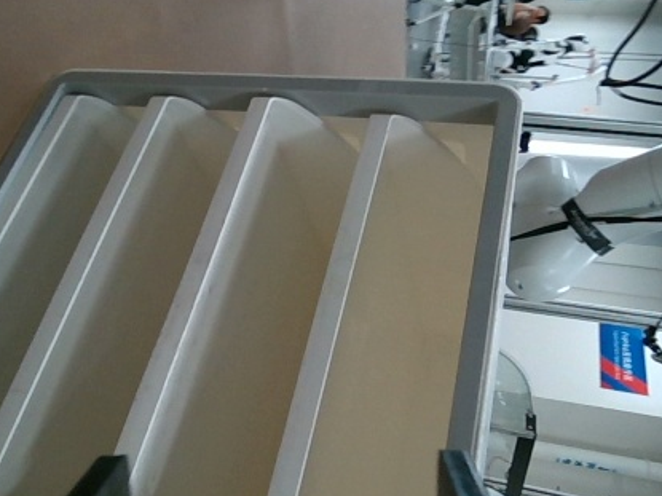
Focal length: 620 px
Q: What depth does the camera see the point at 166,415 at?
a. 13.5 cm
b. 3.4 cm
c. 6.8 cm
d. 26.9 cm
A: d
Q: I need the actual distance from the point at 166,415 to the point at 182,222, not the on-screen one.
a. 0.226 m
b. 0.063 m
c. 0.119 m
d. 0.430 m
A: c
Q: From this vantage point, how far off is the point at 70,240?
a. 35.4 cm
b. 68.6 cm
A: a
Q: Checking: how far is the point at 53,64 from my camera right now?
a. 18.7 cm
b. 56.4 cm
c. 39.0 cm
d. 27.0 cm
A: c
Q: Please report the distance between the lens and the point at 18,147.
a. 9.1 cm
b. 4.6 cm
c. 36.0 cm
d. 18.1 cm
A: c
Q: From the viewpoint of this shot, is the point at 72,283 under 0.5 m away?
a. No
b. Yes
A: b
